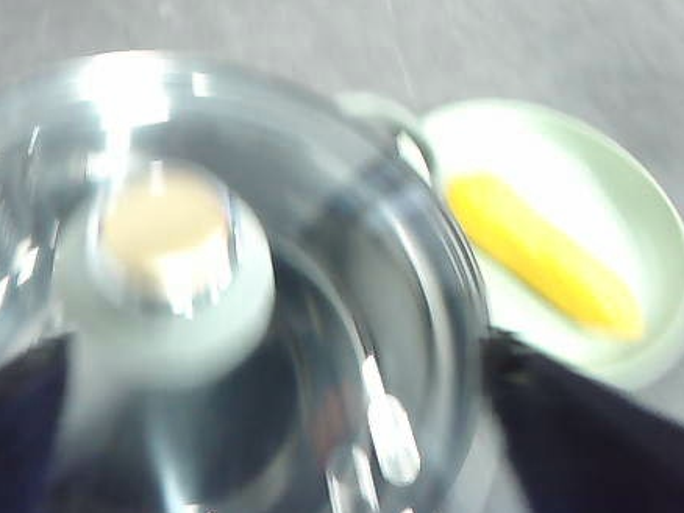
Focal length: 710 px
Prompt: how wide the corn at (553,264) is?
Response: Roughly 1.4 inches.

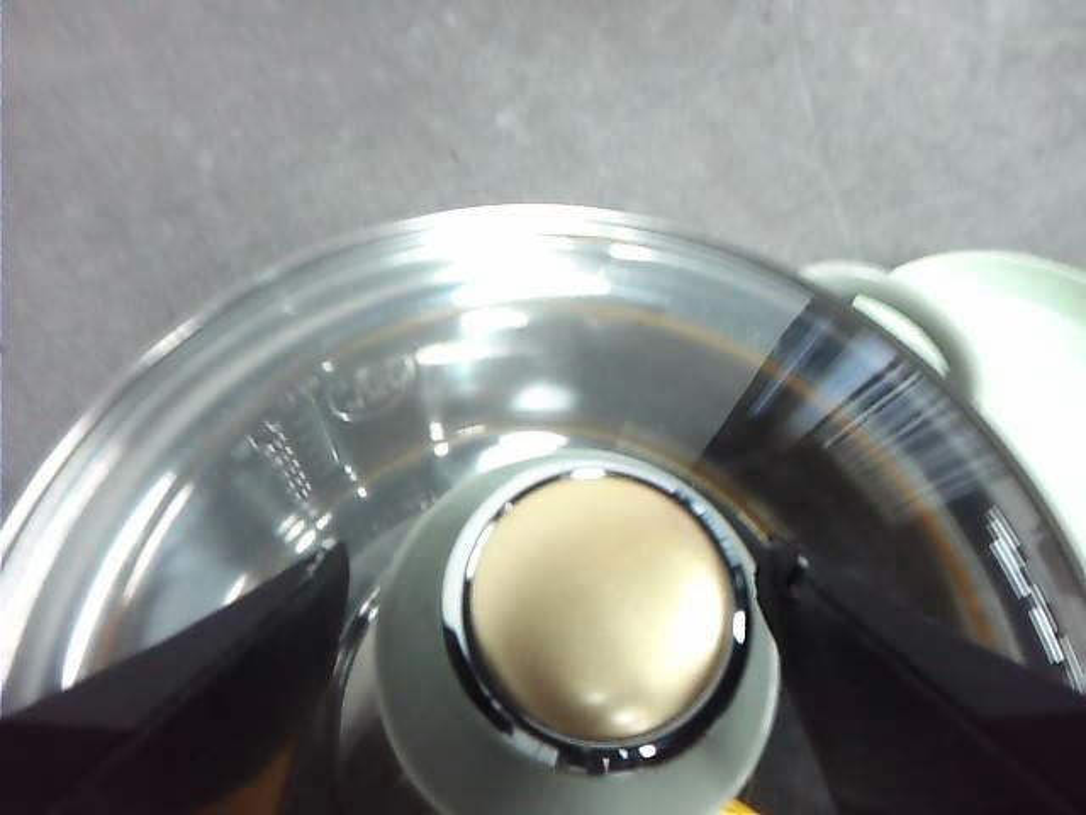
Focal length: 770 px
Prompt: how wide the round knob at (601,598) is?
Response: Roughly 1.5 inches.

